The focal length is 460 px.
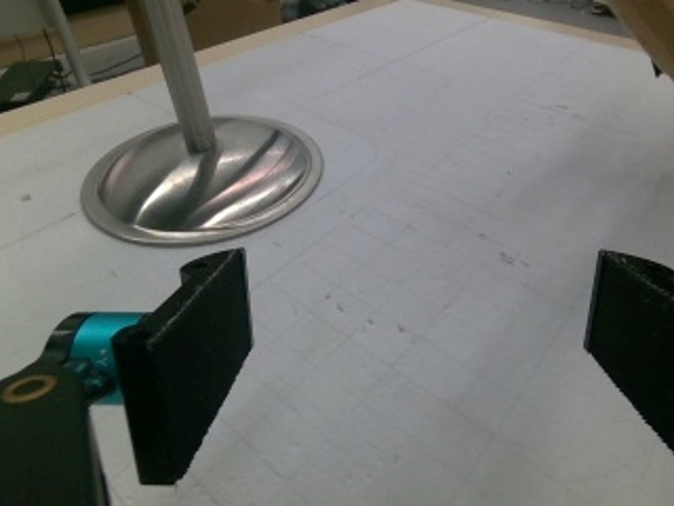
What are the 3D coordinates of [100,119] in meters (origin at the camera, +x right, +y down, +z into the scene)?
(-0.183, -0.104, 0.369)

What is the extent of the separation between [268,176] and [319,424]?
167 millimetres

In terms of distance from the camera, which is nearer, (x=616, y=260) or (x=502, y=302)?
(x=616, y=260)

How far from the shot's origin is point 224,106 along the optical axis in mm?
380

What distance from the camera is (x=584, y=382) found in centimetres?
18.1

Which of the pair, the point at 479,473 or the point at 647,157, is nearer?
the point at 479,473

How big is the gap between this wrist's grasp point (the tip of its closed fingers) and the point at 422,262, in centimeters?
12.8

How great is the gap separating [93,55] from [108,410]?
8.226 ft

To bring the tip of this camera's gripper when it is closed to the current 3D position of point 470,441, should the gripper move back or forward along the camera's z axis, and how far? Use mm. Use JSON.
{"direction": "forward", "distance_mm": 54}

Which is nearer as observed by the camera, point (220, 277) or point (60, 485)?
point (60, 485)

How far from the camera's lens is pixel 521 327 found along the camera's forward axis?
0.203 metres

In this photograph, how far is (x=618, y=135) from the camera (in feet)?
1.077

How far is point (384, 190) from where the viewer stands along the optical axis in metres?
0.285

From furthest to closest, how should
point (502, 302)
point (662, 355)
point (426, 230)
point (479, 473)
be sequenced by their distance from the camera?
point (426, 230) > point (502, 302) > point (479, 473) > point (662, 355)

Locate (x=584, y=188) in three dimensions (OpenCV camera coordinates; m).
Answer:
(0.159, -0.041, 0.280)

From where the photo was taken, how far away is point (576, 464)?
0.158 m

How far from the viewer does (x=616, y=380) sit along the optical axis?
8.9 cm

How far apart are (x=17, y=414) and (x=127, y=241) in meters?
0.215

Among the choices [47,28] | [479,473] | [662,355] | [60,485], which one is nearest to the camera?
[60,485]

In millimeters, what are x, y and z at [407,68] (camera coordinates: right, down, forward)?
(68, -176, 431)

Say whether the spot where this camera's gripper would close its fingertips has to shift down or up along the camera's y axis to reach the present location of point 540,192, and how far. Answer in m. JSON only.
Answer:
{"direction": "up", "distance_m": 0.045}

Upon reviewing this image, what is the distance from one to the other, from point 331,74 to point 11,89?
1941 mm

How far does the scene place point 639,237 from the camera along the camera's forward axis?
24.5cm

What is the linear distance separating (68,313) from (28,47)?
2363 mm

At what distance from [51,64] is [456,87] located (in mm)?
2182

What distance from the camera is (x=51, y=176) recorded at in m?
0.312

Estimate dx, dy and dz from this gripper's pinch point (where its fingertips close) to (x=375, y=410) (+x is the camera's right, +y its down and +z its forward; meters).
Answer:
(-0.004, 0.054, 0.066)
